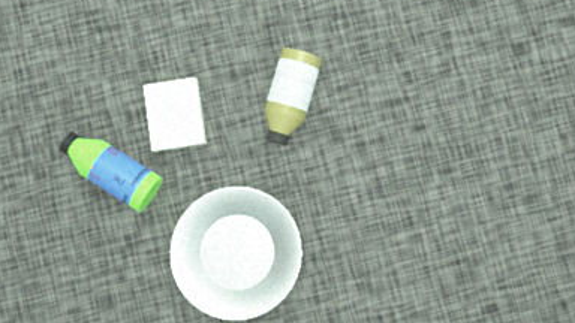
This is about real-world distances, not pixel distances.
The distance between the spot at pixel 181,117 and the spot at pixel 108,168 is 11.8 cm.
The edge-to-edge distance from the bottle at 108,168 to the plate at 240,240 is 5.0 cm.
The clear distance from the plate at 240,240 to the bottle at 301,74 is 6.8 cm.
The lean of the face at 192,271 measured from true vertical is 69°.
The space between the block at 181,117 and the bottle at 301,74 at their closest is 8.4 cm.
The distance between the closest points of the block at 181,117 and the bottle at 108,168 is 2.3 cm.
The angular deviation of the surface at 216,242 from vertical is 90°.
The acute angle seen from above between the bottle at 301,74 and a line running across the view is 74°.
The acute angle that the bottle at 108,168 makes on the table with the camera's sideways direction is 32°.
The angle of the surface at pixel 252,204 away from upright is 70°.
